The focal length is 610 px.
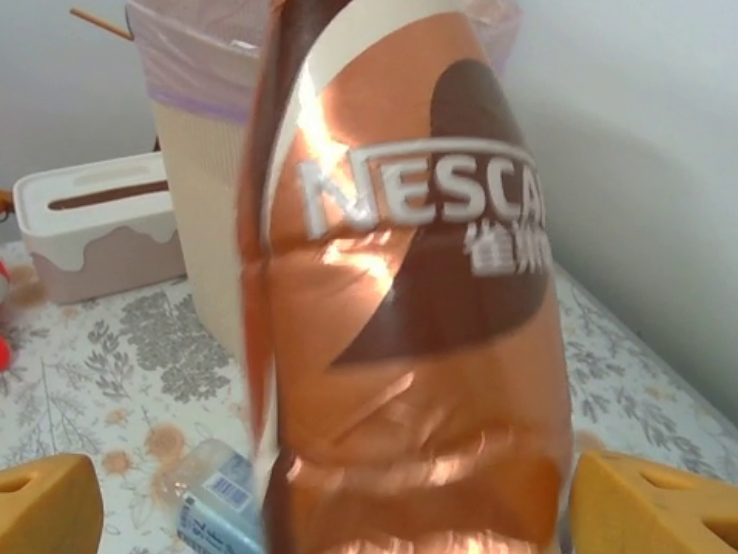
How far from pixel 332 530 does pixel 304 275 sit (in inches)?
1.49

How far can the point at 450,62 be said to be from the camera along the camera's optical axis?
3.83 inches

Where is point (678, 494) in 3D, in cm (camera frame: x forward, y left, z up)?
(7.9, -3.9, -2.7)

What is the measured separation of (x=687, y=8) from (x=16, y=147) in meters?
0.71

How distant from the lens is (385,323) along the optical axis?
0.09m

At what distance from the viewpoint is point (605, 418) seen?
542mm

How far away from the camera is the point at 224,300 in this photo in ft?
1.71

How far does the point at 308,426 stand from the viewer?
0.302ft

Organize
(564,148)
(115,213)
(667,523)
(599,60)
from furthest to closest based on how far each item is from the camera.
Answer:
(564,148) > (599,60) > (115,213) > (667,523)

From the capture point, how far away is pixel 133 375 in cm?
52.8

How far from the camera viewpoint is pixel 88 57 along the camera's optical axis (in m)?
0.65

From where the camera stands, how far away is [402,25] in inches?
3.82

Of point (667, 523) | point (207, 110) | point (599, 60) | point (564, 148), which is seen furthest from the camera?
point (564, 148)

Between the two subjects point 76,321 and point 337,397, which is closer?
point 337,397

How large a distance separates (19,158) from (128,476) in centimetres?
43.4

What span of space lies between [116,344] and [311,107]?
20.42 inches

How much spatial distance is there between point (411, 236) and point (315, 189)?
1.7 centimetres

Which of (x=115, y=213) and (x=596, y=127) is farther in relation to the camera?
(x=596, y=127)

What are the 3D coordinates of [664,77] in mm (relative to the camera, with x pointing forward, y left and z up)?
(598, -285, 193)

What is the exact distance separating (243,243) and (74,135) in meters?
0.69

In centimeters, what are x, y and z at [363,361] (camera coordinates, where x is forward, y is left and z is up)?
(8.9, 0.1, -1.2)

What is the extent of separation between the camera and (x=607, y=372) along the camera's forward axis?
0.59 m

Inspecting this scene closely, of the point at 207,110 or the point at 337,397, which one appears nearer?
the point at 337,397
